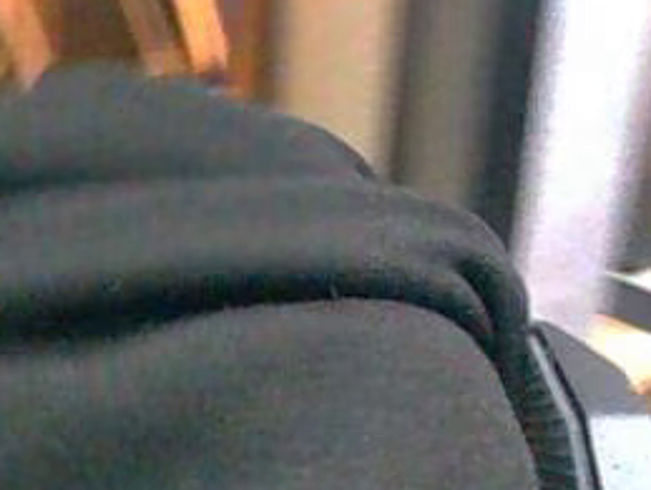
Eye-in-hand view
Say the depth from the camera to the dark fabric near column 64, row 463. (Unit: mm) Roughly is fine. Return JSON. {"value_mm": 73}
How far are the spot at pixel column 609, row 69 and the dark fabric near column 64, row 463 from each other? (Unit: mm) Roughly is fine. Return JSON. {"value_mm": 1133}
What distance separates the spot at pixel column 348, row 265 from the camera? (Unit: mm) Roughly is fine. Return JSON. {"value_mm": 86}
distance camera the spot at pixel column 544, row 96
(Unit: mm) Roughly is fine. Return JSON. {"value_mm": 1070}
